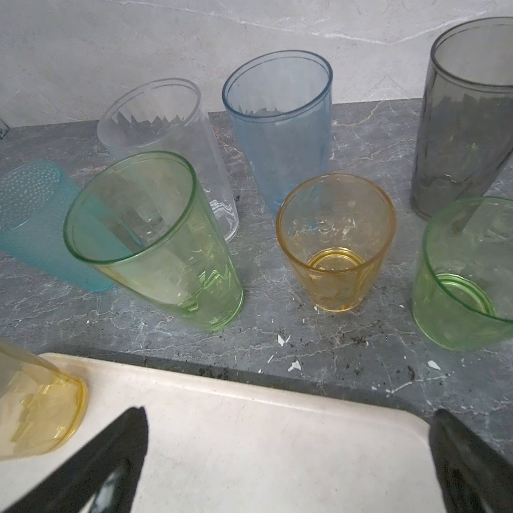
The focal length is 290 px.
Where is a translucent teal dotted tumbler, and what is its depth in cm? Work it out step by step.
Position in the image: (28, 228)
Opposite edges: (31, 265), (74, 183)
Size in pixels = sqrt((74 - 31)**2 + (265 - 183)**2) = 93 px
True size ~ 7.6 cm
Distance = focal length * true size / size in pixels = 290 * 7.6 / 93 = 23.7 cm
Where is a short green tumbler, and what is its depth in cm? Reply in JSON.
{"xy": [124, 212], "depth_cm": 20.3}
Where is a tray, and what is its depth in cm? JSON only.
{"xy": [250, 447], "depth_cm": 21.8}
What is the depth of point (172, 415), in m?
0.238
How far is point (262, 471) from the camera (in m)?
0.209
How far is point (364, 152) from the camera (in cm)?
35.9
